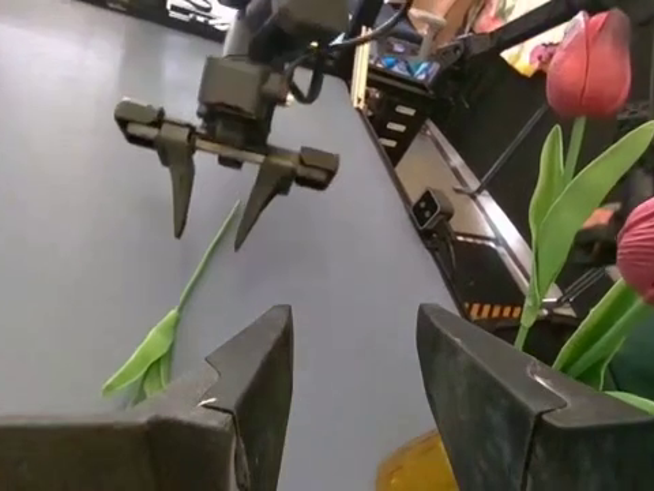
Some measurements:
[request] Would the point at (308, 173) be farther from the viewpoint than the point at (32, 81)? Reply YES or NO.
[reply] NO.
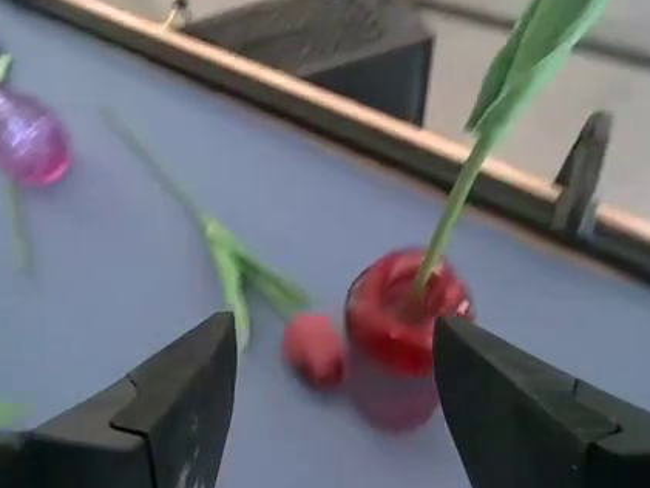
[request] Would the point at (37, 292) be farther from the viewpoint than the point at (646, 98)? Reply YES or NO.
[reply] NO.
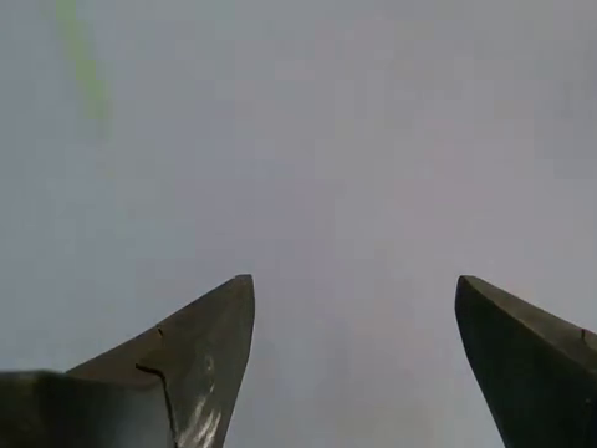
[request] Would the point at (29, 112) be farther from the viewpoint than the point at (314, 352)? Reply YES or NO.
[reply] YES.
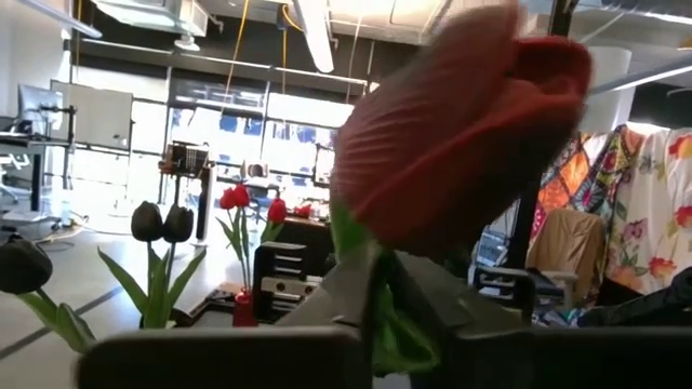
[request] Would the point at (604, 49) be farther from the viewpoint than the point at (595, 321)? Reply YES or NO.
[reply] YES.
